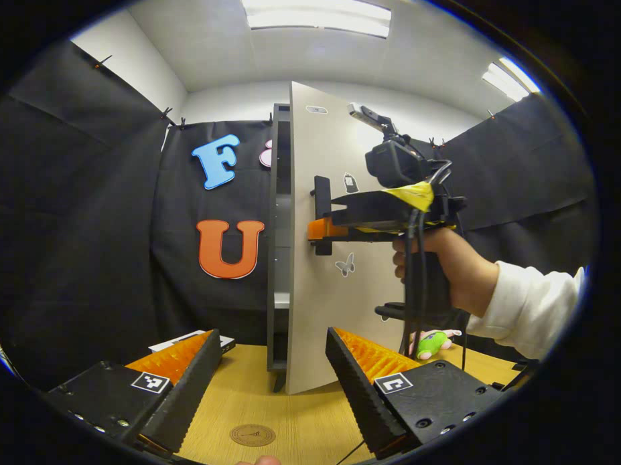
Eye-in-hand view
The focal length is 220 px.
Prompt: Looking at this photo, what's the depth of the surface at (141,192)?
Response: Close to 74.6 cm.

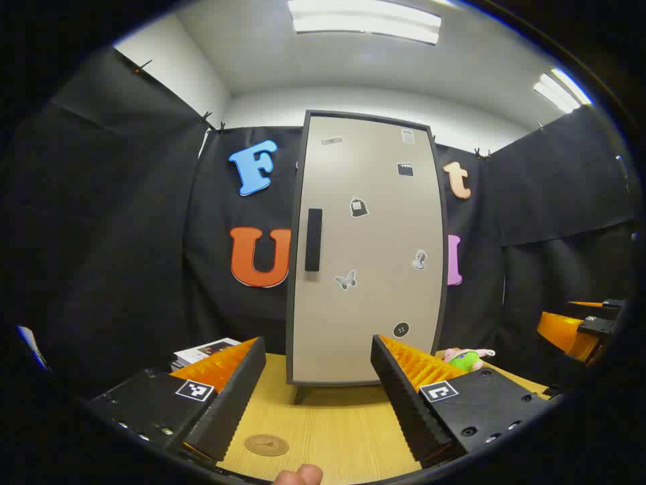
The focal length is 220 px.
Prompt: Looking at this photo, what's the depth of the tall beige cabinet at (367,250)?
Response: Close to 47.6 cm.

